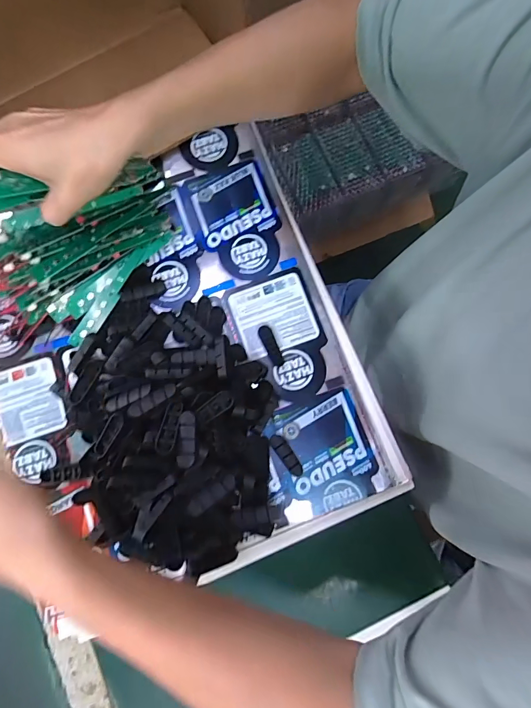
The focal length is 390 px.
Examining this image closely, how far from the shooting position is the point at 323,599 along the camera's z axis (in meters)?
0.400

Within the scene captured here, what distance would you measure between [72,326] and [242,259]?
203 mm

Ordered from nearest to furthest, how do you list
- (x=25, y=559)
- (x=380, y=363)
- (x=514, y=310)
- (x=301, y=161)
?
(x=25, y=559) → (x=514, y=310) → (x=380, y=363) → (x=301, y=161)

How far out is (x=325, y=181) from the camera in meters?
0.877

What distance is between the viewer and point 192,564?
1.227 feet

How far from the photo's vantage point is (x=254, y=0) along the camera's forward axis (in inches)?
31.53

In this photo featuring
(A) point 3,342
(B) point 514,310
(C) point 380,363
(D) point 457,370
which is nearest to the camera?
(B) point 514,310

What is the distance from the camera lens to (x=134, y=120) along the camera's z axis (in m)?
0.300

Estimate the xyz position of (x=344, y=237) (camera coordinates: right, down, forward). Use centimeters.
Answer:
(19.5, -29.0, 96.5)

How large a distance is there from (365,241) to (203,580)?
865 mm

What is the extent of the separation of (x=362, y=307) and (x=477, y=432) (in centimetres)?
28.3

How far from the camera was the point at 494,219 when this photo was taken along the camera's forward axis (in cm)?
31.1

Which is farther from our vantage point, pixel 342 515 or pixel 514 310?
pixel 342 515

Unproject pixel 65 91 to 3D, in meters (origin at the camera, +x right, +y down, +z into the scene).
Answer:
(-0.263, -0.345, 0.511)

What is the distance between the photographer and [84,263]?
416 mm

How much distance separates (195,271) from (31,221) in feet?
0.570

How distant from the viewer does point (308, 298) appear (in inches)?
17.33

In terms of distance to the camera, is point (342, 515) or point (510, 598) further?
point (342, 515)

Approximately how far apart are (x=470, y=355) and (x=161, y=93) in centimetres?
33.9

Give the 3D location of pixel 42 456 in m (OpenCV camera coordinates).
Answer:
(-0.232, 0.107, 0.406)

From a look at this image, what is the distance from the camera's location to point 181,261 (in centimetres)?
45.0

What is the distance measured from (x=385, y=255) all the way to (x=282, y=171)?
0.428 m

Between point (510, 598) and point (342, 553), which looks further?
point (342, 553)
